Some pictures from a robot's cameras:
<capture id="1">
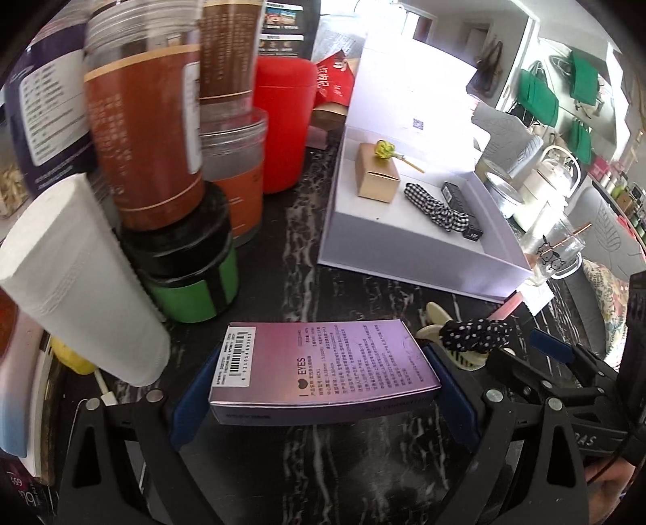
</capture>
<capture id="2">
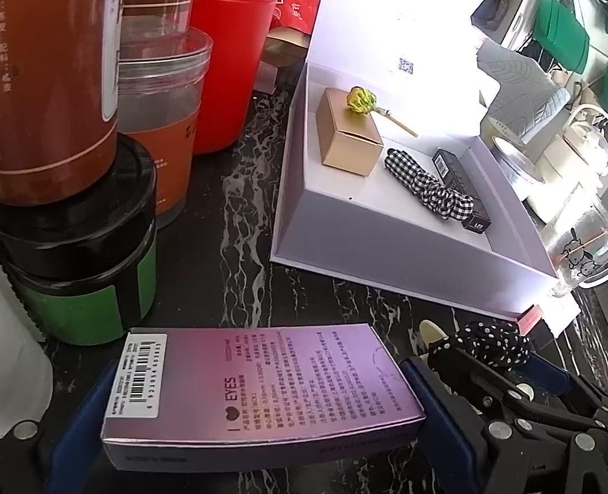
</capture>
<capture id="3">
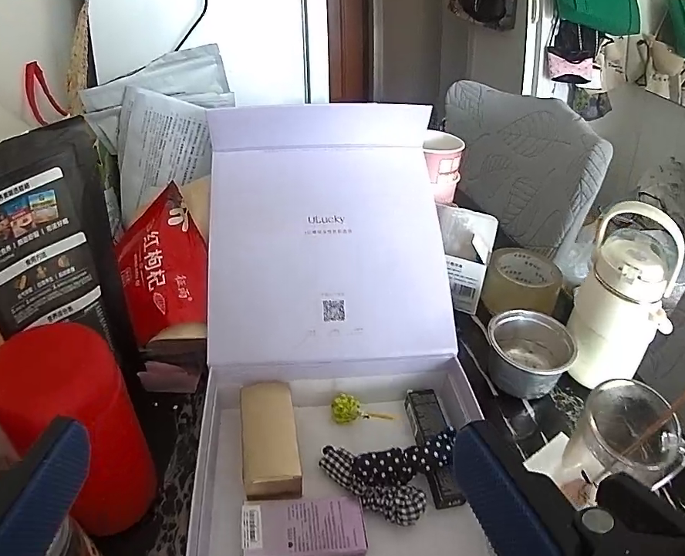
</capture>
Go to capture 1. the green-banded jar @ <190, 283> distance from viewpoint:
12.8cm
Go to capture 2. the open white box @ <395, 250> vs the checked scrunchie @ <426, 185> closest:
The open white box
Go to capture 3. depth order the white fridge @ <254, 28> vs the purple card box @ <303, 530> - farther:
The white fridge
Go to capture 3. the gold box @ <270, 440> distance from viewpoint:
35.0cm
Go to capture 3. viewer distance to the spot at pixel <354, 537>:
30.8cm
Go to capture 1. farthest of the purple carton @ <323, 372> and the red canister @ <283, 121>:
The red canister
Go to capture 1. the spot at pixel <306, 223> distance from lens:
25.2cm
